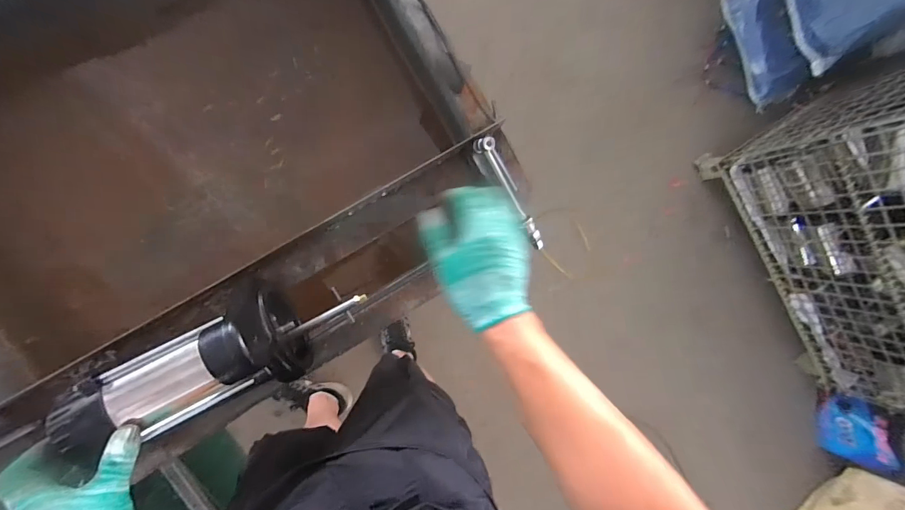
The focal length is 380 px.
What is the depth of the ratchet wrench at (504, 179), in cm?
51.4
